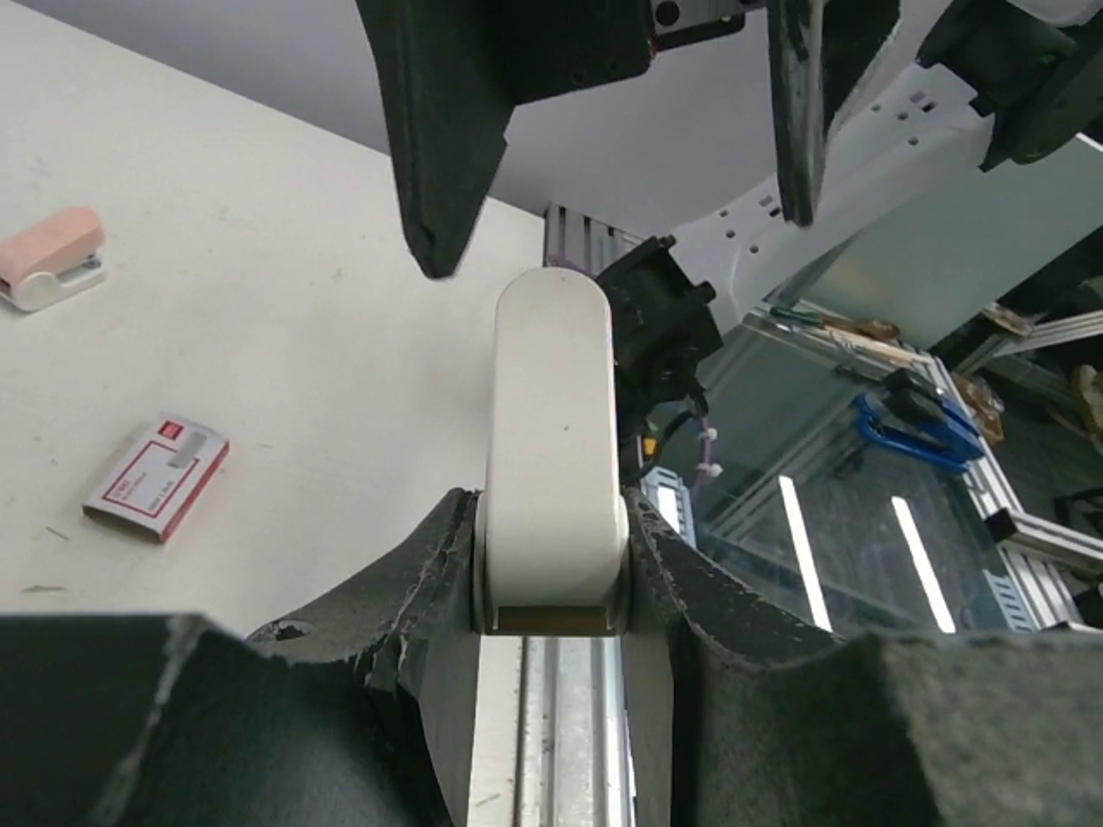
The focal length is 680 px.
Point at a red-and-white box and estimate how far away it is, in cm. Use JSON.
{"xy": [155, 483], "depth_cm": 34.1}
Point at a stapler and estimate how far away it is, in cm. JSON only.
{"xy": [52, 262], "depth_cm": 38.2}
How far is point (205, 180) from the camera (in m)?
0.521
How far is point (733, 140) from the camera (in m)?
0.690
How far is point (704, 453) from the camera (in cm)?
55.8
